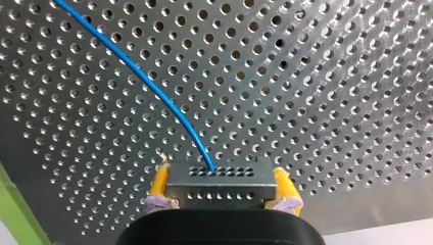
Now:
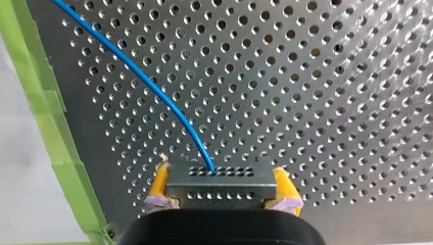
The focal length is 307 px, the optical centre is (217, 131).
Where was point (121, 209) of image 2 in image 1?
[63, 228]
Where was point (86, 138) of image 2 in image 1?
[13, 158]
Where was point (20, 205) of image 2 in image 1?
out of view
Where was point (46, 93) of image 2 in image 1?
out of view
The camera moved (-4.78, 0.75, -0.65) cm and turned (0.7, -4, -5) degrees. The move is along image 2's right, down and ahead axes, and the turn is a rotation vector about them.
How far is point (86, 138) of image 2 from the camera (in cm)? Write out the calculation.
Match in image 1: (13, 158)
Lens distortion: small
With the camera's turn undone = (13, 158) rotated by (-0.7, 4, 5) degrees = (41, 144)
Parallax in x = 41 - 86 = -45 px
Pixels from centre = 41 - 217 = -176 px
Depth = (focal length * move right - pixels from centre * move ahead) / parallax = (307 * (-4.78) - (-176) * (-0.65)) / (-45) = (-1467.46 - 114.4) / (-45) = -1581.86 / (-45) = 35.2 cm
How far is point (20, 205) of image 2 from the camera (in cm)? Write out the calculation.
Match in image 1: out of view, so can't triangulate
Estimated depth ≈ 42.6 cm
